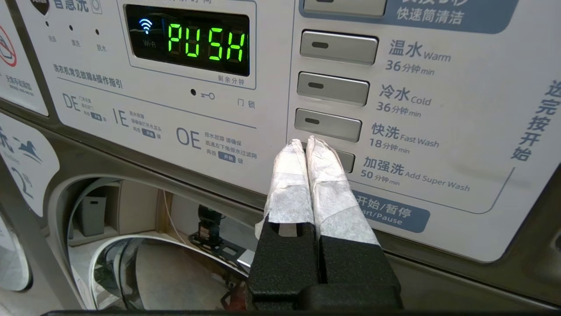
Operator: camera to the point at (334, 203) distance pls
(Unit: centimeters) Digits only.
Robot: 9.5
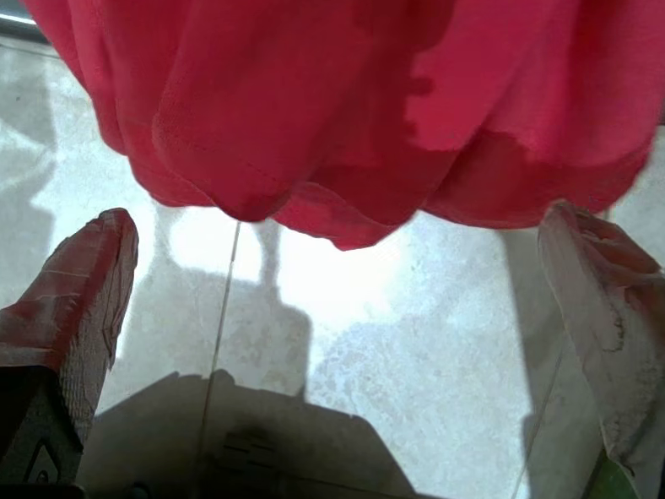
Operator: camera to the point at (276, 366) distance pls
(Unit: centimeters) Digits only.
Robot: 55.7
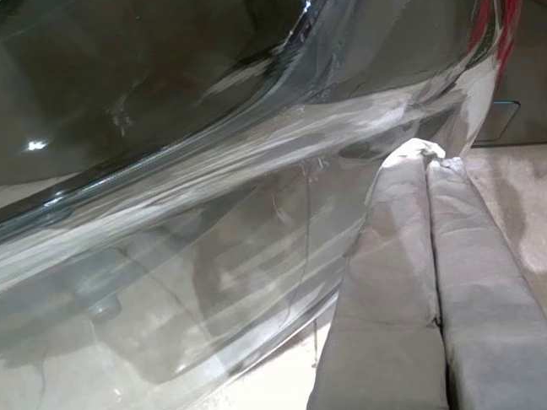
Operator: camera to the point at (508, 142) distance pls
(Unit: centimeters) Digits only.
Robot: 71.8
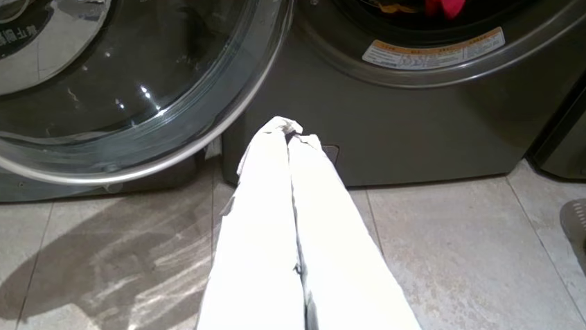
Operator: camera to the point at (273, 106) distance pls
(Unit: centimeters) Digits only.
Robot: 80.8
